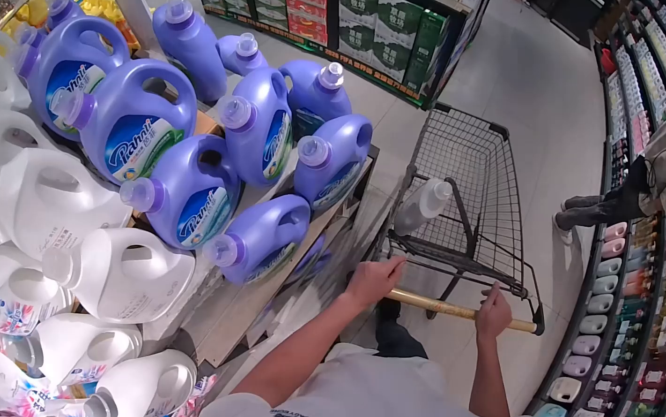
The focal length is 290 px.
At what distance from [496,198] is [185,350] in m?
1.239

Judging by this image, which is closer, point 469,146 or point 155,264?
point 155,264

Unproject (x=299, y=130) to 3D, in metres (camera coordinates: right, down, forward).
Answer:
(-0.093, -0.216, 0.779)

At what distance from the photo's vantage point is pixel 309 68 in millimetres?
616

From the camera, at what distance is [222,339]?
0.648m

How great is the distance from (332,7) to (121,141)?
1.757m

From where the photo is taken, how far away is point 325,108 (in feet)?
2.098

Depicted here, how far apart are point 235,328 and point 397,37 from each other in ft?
5.575

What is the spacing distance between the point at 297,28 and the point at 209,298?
2064 millimetres

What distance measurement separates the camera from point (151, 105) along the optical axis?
15.38 inches

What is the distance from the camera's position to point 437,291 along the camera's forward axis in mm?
1560

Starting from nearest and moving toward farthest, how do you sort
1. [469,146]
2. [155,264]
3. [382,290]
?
[155,264]
[382,290]
[469,146]

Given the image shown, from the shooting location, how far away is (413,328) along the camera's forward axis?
1519mm

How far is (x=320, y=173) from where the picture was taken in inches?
22.64

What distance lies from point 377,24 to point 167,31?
4.833 feet

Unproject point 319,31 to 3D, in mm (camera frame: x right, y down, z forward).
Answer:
(-90, -1283, 1823)

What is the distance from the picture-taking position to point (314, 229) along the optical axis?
28.88 inches

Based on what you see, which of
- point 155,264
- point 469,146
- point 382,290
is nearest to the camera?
point 155,264

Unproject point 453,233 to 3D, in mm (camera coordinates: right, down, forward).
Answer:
(542, 119, 1224)

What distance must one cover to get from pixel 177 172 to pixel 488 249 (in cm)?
109.0

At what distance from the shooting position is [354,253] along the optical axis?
5.275ft
